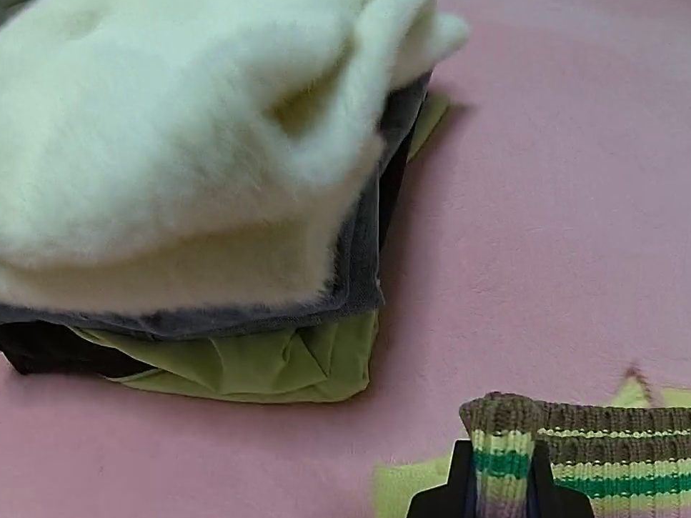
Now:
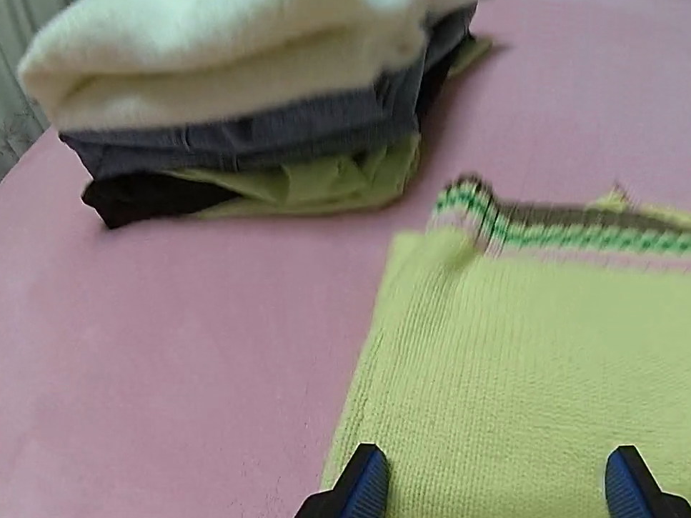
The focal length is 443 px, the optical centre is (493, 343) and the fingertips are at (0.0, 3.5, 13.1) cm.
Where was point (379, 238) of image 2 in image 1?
[350, 454]
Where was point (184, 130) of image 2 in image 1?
[75, 312]
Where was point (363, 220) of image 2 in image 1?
[323, 419]
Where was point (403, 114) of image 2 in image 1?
[363, 287]
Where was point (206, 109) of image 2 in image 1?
[92, 303]
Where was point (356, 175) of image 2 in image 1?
[308, 362]
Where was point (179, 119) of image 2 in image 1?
[62, 306]
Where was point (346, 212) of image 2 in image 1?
[299, 406]
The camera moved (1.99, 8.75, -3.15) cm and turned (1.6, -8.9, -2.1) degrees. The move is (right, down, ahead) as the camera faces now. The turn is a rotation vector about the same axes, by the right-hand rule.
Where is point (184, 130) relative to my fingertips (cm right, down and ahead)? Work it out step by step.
Match in image 1: (75, 312)
Lens distortion: too large to triangulate
Estimated depth: about 15.4 cm
Right of the camera: about -14.7 cm
Down from the camera: about -10.2 cm
Offset = (right, down, depth) - fingertips = (-14.7, -10.2, 15.4) - (0.0, 3.5, 13.1) = (-14.7, -13.7, 2.3) cm
Would closing now pinch that exact spot? no
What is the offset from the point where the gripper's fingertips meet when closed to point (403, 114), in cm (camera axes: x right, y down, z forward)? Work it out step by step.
Match in image 1: (363, 287)
Lens distortion: too large to triangulate
Estimated depth: about 18.3 cm
Right of the camera: about -4.2 cm
Down from the camera: about -10.7 cm
Offset = (right, down, depth) - fingertips = (-4.2, -10.7, 18.3) - (0.0, 3.5, 13.1) = (-4.2, -14.2, 5.2) cm
Would closing now pinch that exact spot? no
